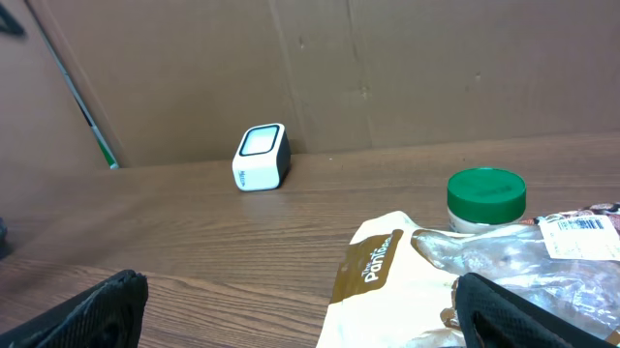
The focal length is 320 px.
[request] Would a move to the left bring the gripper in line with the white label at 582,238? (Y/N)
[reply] N
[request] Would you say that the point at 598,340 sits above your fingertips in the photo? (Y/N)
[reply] N
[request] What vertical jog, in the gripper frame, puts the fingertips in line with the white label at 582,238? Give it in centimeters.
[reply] 5.7 down
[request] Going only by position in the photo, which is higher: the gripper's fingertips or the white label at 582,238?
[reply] the white label at 582,238
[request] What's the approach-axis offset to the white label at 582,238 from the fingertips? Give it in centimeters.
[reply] 10.3
